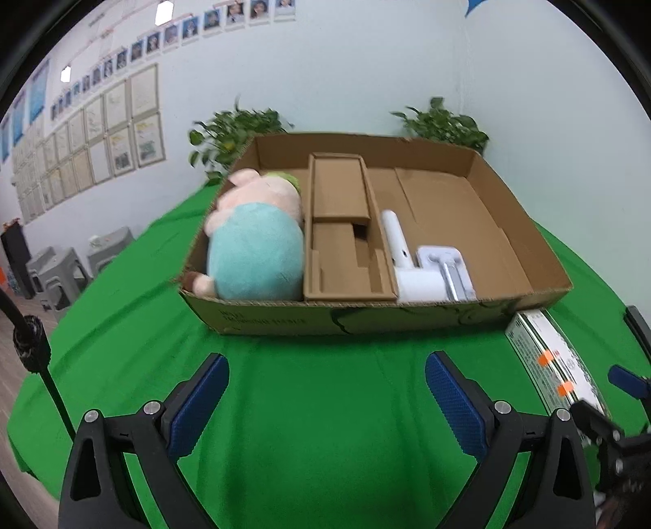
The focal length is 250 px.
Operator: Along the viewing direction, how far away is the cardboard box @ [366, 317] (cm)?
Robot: 21.2 centimetres
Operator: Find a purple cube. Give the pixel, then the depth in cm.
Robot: I can't tell, because I don't see any purple cube.
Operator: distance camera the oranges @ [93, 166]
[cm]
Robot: I can't tell, because I don't see any oranges.
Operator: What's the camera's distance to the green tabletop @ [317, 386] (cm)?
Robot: 20.3 centimetres
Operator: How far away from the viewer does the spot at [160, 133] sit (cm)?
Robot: 99.3 centimetres
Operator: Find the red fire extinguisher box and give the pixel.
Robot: This photo doesn't show any red fire extinguisher box.
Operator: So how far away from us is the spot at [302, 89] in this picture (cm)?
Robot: 93.6 centimetres
